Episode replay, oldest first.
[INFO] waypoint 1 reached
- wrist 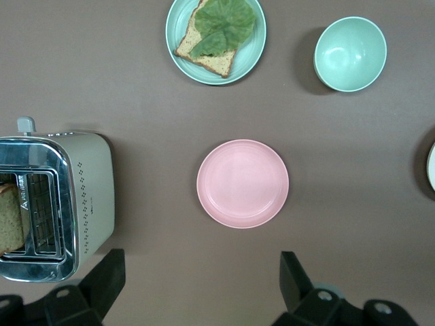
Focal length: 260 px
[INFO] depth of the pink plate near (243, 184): 59.2cm
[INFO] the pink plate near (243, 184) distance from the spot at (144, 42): 36.7cm
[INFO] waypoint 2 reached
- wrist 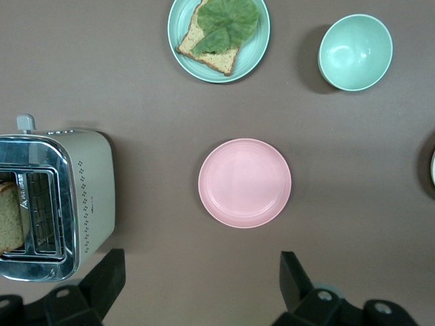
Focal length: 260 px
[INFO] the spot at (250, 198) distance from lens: 59.2cm
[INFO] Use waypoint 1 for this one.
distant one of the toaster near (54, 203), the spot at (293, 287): the toaster near (54, 203)
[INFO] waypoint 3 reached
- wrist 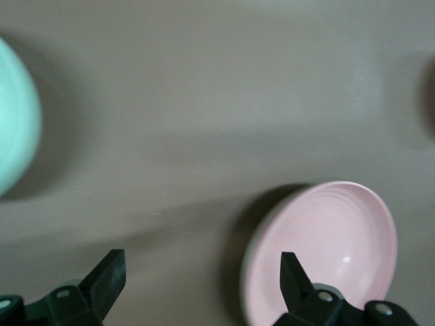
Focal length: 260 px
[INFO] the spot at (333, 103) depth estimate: 30.8cm
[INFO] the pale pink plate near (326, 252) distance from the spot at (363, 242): 5.1cm
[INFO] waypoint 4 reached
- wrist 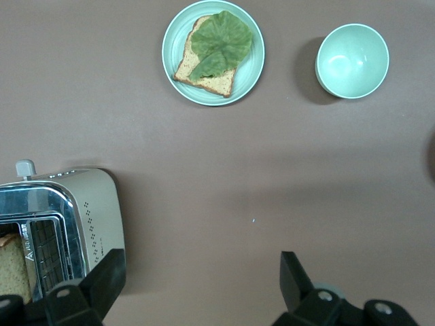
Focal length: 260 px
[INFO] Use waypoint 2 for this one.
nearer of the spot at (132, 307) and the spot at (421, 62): the spot at (421, 62)
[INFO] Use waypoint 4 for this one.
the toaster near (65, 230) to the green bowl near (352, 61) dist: 59.4cm
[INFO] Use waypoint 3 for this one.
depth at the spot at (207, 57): 25.4cm
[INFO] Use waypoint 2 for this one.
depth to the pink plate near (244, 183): 58.6cm
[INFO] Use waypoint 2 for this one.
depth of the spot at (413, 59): 53.4cm
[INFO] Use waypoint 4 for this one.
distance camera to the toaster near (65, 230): 38.6cm
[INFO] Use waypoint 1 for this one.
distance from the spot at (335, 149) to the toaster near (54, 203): 55.5cm
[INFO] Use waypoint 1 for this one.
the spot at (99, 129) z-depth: 57.5cm
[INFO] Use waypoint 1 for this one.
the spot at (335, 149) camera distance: 57.7cm
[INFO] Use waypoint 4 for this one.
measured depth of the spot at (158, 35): 52.4cm
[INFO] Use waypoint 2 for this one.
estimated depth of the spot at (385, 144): 56.8cm
